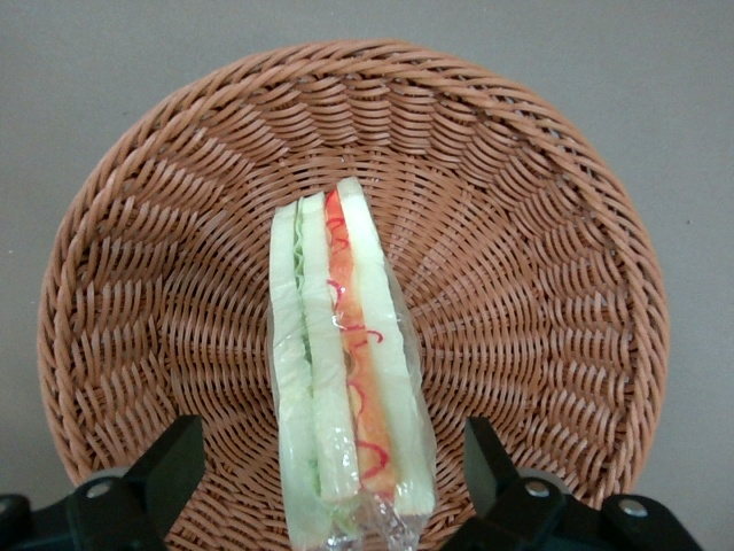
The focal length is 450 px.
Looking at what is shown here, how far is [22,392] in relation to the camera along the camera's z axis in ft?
0.86

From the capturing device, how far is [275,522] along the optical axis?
0.26 metres

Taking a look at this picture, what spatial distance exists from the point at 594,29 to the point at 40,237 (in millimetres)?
328

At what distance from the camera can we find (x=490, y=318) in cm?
24.4

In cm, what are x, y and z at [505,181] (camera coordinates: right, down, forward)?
(6.8, -5.0, 22.2)

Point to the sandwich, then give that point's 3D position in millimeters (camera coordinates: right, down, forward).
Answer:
(343,369), at (-9, 30, 152)

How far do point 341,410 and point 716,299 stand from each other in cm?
24.6

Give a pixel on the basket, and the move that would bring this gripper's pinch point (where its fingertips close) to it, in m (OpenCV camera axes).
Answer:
(539, 265), offset (0.105, -0.061, 0.080)

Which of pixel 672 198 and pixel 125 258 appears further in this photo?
pixel 672 198

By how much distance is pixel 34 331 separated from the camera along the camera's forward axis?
0.26 m

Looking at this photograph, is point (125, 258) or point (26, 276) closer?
point (125, 258)

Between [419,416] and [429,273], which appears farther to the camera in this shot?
[429,273]

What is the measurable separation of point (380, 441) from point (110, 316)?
16.0 cm

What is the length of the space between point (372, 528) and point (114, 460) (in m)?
0.16

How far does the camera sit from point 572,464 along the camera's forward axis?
22.8cm

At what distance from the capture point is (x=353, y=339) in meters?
0.16

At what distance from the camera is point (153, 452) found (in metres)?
0.12

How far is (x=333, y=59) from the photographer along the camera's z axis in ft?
0.61

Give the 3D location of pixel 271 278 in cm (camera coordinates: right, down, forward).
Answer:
(-4.0, -0.1, 18.1)
